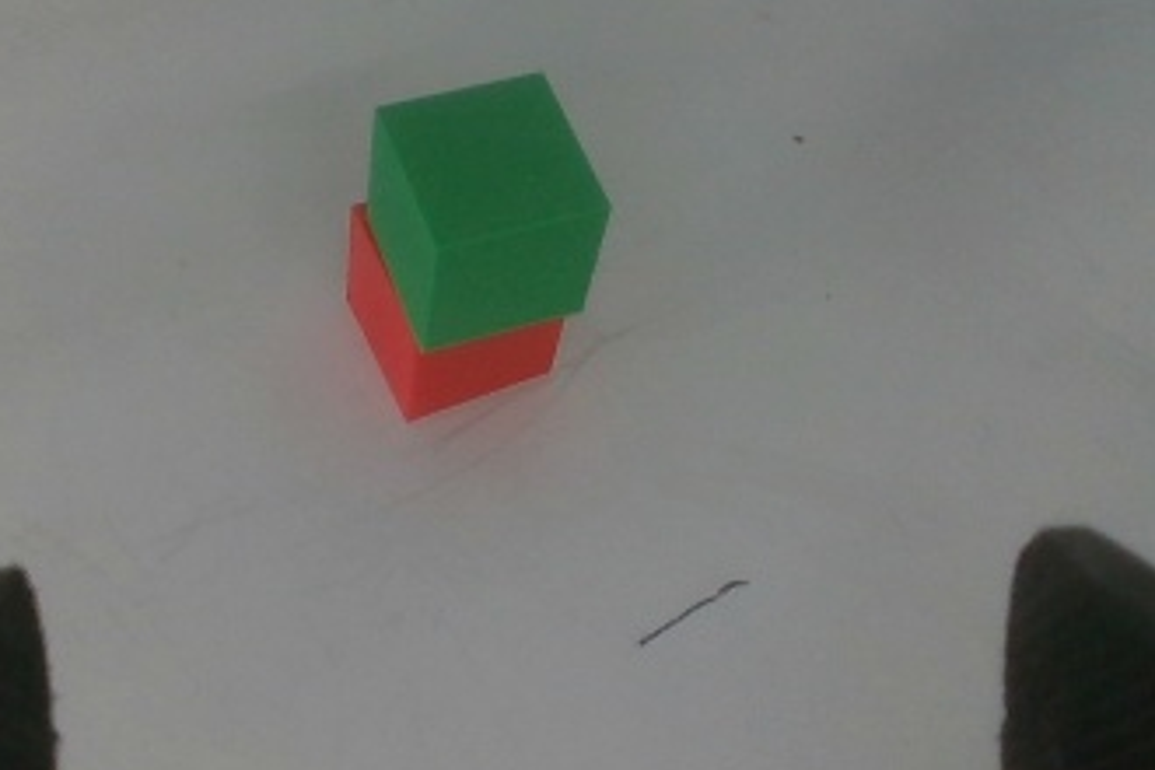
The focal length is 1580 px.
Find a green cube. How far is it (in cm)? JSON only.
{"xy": [484, 197], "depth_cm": 42.2}
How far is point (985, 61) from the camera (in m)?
0.62
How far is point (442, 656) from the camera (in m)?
0.45
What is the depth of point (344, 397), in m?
0.50
